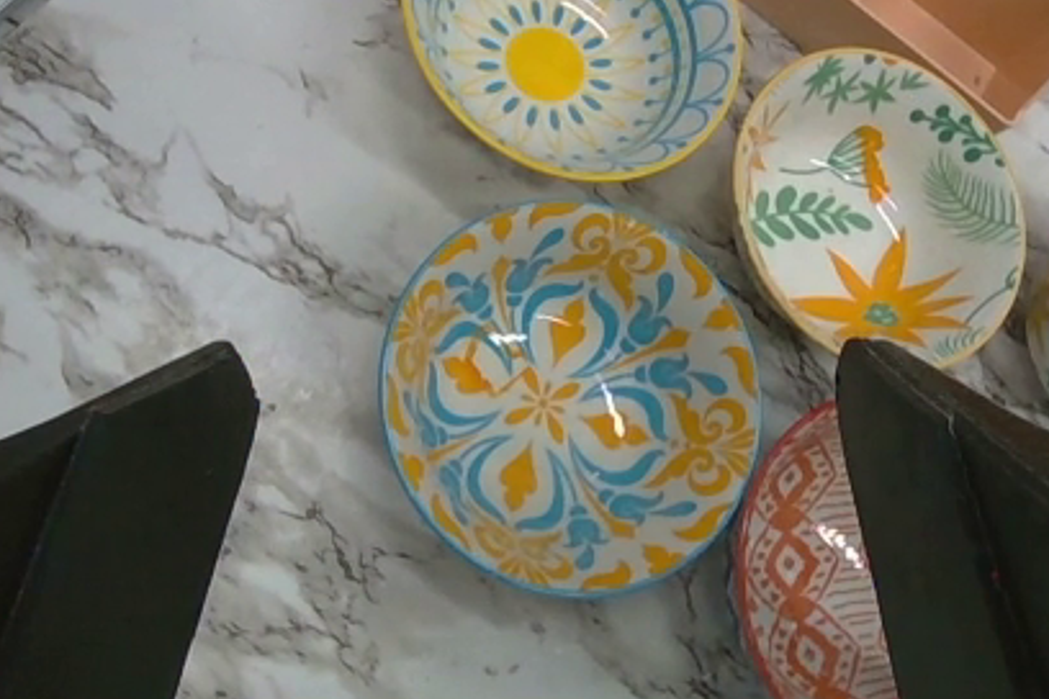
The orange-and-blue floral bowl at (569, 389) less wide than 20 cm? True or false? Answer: true
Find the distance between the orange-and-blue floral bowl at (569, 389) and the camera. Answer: 35.2 cm
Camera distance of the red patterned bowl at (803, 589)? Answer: 35.7 cm
